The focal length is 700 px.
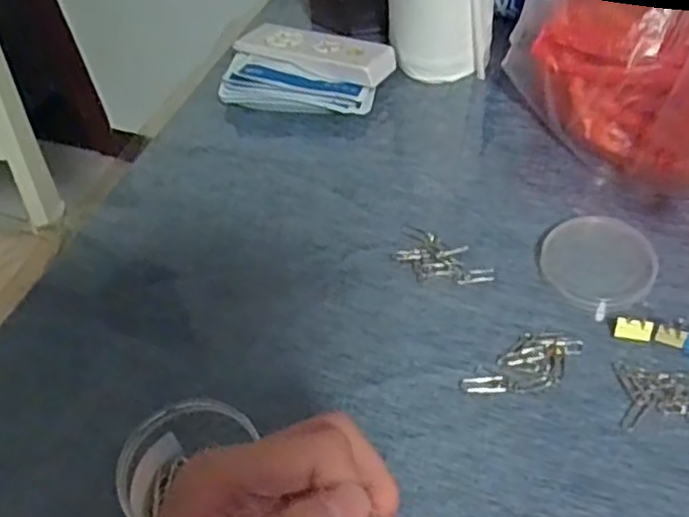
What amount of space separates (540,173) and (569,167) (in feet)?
0.070

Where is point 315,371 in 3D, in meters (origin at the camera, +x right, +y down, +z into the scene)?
(-0.017, 0.067, 0.412)

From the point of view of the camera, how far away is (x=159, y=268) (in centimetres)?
47.5

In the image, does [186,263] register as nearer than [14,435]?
No

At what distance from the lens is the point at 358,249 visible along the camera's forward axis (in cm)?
47.0

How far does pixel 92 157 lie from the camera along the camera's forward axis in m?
0.994

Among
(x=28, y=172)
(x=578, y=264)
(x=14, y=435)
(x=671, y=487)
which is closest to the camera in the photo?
(x=671, y=487)

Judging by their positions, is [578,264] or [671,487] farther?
[578,264]

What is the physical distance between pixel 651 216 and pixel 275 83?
0.301m

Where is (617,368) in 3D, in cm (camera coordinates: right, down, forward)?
(15.4, 6.2, 39.5)

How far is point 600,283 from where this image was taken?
0.432m

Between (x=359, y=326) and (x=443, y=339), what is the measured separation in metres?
0.052

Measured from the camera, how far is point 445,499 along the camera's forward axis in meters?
0.357

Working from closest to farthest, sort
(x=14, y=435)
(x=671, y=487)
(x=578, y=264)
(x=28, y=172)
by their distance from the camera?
(x=671, y=487) → (x=14, y=435) → (x=578, y=264) → (x=28, y=172)

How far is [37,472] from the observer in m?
0.387

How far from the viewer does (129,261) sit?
0.474 m

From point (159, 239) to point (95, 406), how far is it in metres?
0.131

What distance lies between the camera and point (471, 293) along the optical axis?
0.439m

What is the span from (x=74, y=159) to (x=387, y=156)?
60.3 cm

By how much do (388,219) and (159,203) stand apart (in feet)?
0.561

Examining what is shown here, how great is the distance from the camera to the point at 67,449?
1.298 ft

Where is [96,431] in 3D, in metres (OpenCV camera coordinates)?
(-0.142, 0.100, 0.403)

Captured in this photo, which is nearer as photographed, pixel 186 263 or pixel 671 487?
pixel 671 487
